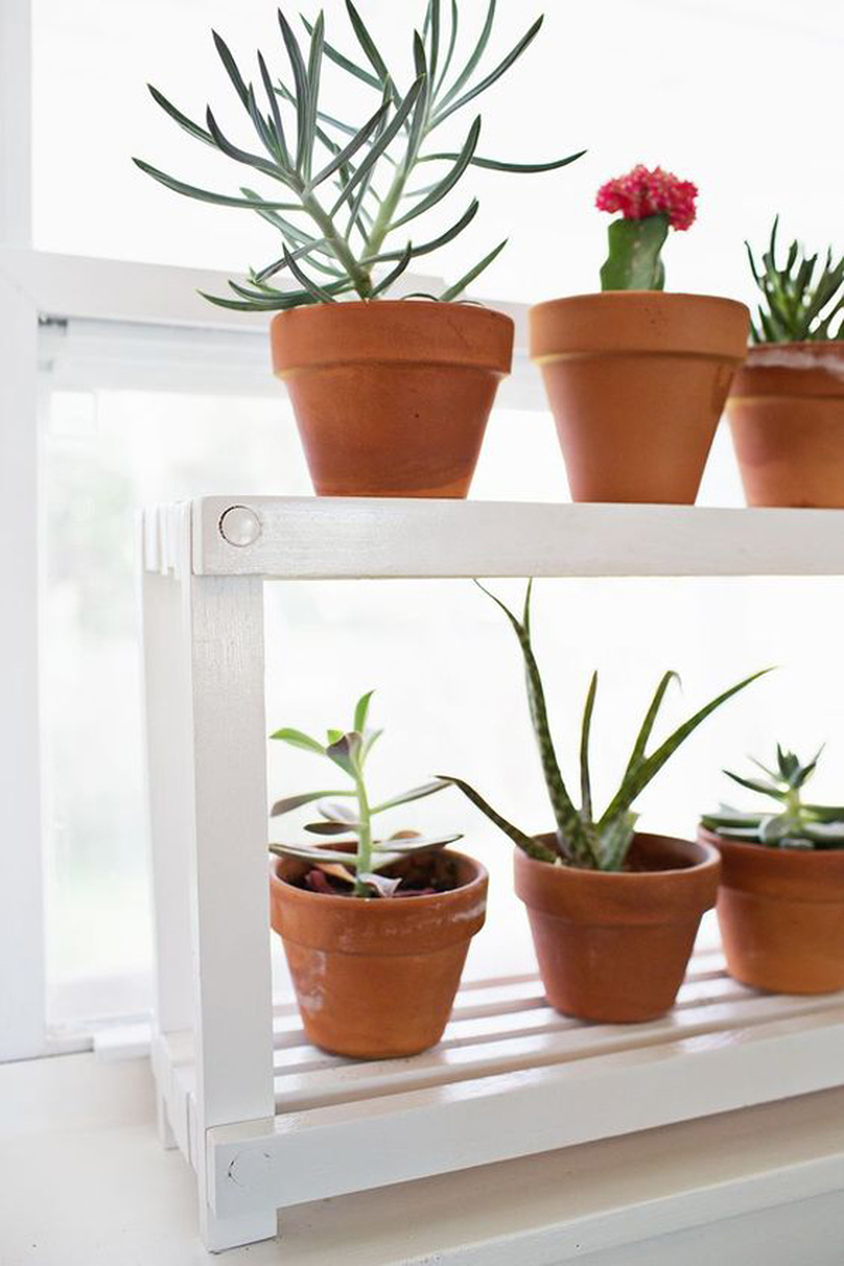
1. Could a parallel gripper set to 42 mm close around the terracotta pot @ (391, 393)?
No
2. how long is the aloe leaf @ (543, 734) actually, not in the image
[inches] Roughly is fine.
Somewhere around 6 in.
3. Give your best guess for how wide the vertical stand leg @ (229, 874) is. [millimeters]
Best guess: 29 mm.
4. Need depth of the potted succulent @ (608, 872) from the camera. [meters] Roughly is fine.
About 0.88 m from the camera.
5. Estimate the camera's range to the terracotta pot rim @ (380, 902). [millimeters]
826 mm or so.
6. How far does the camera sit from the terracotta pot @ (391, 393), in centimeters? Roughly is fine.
Maybe 79 cm.
